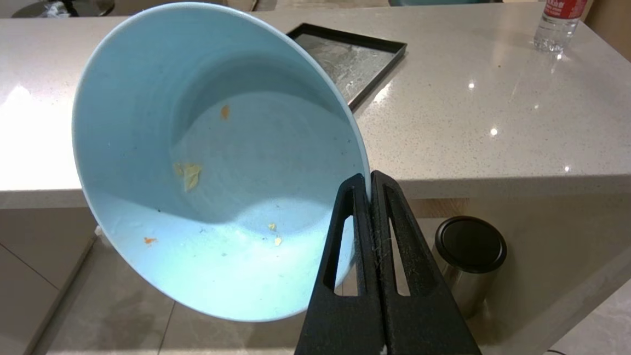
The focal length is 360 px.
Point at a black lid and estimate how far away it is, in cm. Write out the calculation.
Location: (471, 245)
Edge pixels: (438, 228), (503, 261)
Size in the image = sqrt((503 - 438)^2 + (261 - 228)^2) = 73 px
Real size ≈ 20.1 cm
Distance from the camera = focal length * real size / size in the image = 360 * 20.1 / 73 = 99.1 cm
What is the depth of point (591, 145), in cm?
50.9
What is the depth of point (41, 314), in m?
1.120
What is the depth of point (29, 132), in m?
0.550
